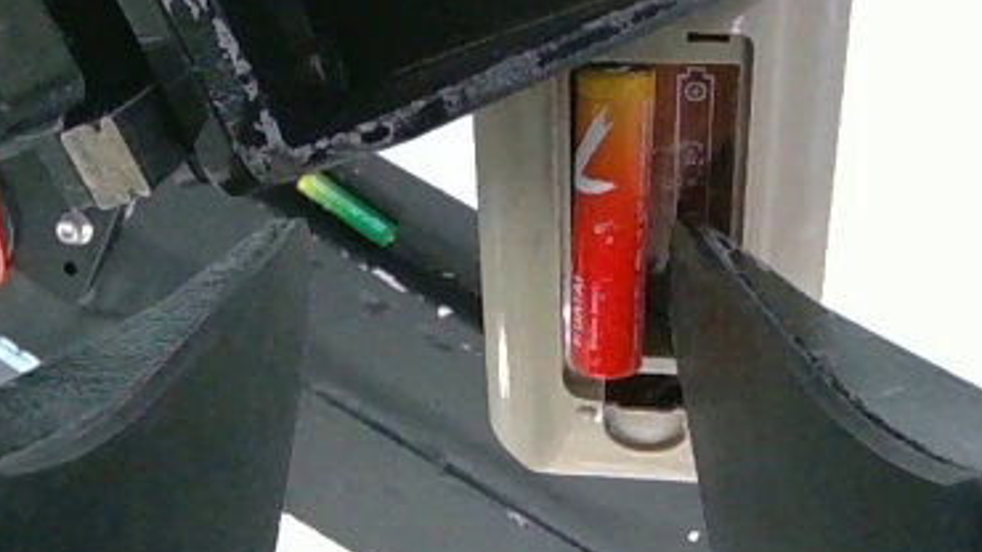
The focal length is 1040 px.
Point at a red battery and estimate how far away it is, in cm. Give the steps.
Location: (611, 96)
Edge pixels: (606, 378), (615, 70)
Span in pixels = √((615 - 606)² + (378 - 70)²) = 308 px
True span ≈ 4.3 cm
Distance from the camera = focal length × true span / span in pixels = 1040 × 4.3 / 308 = 14.5 cm
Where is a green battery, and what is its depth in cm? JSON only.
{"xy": [330, 195], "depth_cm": 40.8}
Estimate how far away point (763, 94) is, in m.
0.131
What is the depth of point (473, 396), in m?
0.407
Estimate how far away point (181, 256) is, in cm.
42.0
